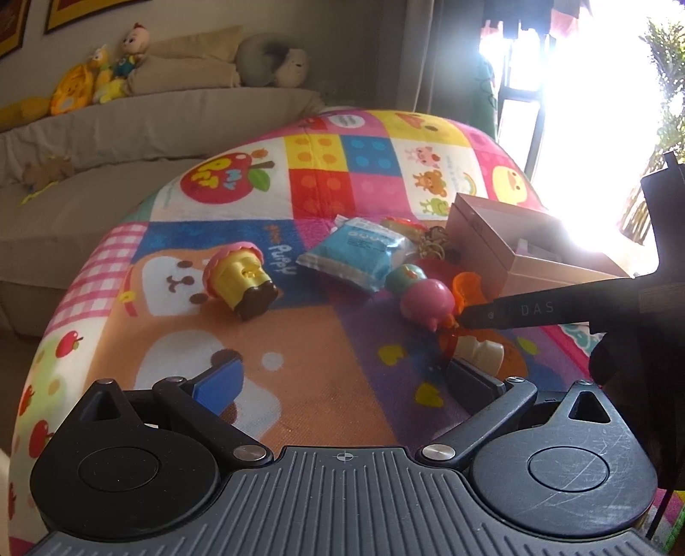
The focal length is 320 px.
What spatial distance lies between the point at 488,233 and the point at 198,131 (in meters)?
1.105

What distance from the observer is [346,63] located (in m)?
1.155

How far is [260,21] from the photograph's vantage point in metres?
0.993

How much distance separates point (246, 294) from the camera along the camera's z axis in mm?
226

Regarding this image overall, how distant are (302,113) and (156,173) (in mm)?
562

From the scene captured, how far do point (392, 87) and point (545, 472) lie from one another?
107.8cm

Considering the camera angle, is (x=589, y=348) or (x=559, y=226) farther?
(x=559, y=226)

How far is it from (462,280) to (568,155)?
8.979ft

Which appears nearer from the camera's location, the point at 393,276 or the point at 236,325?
the point at 236,325

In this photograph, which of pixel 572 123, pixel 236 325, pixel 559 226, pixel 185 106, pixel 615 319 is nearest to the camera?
pixel 615 319

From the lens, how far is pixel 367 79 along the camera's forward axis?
46.01 inches

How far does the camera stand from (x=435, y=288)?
10.03 inches

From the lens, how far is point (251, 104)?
1.019 meters

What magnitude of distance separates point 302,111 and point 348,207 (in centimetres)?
79.5

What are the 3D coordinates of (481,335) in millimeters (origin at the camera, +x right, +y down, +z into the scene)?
(123, 47, 262)

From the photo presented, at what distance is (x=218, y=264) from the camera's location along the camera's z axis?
0.752ft

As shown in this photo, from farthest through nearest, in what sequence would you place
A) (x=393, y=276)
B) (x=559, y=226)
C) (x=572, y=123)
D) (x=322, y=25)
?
(x=572, y=123) → (x=322, y=25) → (x=559, y=226) → (x=393, y=276)

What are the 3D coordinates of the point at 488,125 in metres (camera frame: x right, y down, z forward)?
(0.735, -0.791, 1.357)

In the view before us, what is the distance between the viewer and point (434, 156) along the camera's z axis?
0.573m

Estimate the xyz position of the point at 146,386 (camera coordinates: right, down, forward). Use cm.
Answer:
(-12.8, 6.8, 17.1)

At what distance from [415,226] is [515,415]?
1.014 ft

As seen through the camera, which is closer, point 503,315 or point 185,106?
point 503,315

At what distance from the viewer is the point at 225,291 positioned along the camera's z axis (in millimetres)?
231
